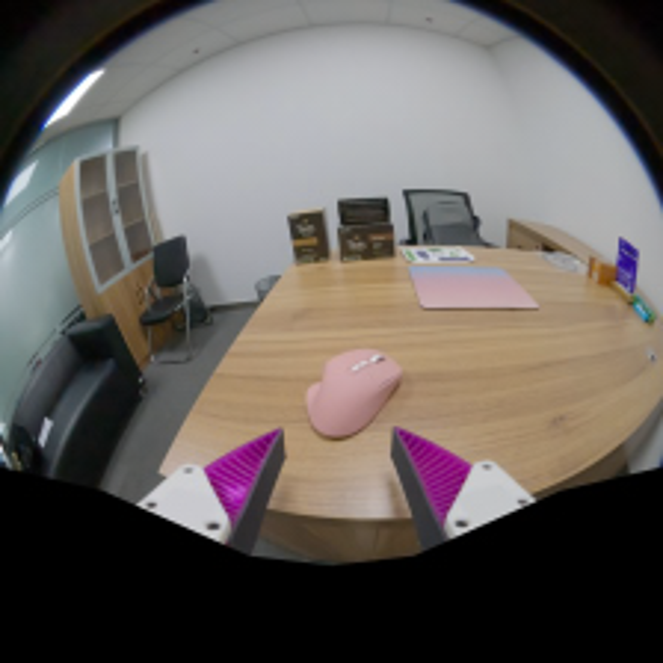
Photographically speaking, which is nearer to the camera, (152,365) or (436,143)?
(436,143)

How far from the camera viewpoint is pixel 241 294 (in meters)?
2.188

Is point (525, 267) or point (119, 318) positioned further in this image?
point (119, 318)

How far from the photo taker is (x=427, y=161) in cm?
143.5

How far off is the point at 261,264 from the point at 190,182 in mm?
1002

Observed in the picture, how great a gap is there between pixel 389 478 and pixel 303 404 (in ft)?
0.435

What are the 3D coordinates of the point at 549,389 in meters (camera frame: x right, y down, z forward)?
(0.279, 0.075, 0.235)

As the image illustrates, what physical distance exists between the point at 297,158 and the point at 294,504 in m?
1.946

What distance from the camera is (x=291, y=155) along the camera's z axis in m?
1.527

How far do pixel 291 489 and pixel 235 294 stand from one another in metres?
2.208

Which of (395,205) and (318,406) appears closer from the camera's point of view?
(318,406)

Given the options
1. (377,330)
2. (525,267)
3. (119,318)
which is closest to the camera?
(377,330)

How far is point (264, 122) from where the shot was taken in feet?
4.531

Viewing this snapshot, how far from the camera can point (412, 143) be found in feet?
4.521

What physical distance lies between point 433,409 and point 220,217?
2122 mm

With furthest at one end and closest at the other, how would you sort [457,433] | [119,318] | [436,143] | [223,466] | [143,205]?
[143,205] → [119,318] → [436,143] → [457,433] → [223,466]

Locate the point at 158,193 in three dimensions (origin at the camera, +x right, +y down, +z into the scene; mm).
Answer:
(-1588, -1252, 1699)

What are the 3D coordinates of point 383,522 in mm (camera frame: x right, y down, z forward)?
(44, 164, 172)

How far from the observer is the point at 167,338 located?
6.549 ft

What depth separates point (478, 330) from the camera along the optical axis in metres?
0.362

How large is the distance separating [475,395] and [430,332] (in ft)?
0.439

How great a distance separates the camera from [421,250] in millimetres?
713

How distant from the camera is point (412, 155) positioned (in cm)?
143.0
